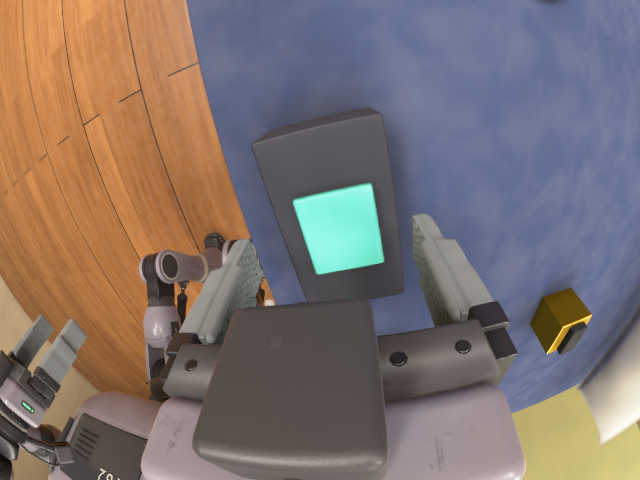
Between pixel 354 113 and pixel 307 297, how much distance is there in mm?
142

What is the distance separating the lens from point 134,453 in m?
0.27

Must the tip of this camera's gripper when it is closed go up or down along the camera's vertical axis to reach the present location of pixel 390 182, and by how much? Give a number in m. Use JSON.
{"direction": "up", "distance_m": 0.040}

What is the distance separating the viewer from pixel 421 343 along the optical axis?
0.213 feet

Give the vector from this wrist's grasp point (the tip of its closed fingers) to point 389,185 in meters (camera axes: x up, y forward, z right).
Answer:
(0.038, 0.003, 0.036)

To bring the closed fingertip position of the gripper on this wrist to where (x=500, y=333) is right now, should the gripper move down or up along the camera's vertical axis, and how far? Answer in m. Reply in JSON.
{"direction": "down", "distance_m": 0.026}

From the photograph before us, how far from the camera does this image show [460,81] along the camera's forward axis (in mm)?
163

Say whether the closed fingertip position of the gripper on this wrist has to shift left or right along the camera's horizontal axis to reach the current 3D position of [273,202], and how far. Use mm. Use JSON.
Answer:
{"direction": "left", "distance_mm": 37}

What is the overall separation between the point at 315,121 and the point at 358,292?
0.13 m

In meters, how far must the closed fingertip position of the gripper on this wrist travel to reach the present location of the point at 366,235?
0.03

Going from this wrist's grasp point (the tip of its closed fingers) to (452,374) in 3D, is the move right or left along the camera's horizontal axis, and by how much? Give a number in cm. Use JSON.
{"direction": "right", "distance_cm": 2.5}

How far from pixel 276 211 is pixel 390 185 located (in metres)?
0.07

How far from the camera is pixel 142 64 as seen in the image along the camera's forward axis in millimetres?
742

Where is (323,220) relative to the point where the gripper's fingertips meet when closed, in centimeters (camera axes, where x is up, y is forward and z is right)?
(1.6, 1.3, -0.5)

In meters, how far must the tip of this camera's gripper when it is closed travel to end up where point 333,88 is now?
0.12

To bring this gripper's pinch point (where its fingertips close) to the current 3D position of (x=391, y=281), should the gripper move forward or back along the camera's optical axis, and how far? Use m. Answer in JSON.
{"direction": "forward", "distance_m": 0.044}

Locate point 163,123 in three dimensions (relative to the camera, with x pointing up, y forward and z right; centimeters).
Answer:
(46.3, 88.0, -62.2)

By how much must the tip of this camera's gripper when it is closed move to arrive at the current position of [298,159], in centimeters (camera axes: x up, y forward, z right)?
(5.2, -0.3, -2.0)

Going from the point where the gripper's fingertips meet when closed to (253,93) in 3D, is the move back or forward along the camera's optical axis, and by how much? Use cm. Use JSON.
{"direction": "forward", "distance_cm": 1.9}

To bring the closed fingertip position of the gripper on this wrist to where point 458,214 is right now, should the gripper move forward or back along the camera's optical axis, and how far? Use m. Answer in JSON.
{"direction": "forward", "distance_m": 0.065}
